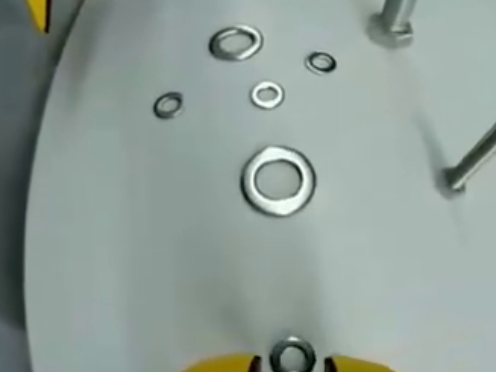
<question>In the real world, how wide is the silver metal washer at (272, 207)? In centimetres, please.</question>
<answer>3.5</answer>
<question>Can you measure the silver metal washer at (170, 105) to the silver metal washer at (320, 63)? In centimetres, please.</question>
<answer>9.3</answer>
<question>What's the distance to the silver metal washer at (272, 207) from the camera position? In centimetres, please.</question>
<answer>14.7</answer>
